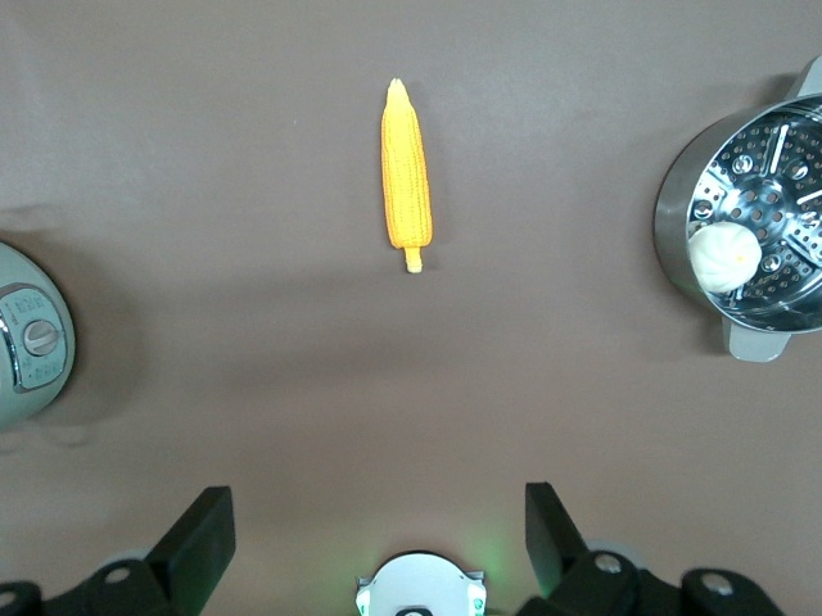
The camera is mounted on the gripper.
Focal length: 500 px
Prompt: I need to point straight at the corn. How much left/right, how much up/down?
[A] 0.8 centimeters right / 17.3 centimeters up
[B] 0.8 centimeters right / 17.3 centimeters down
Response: A

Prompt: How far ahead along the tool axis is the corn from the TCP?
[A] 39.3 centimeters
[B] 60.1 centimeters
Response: A

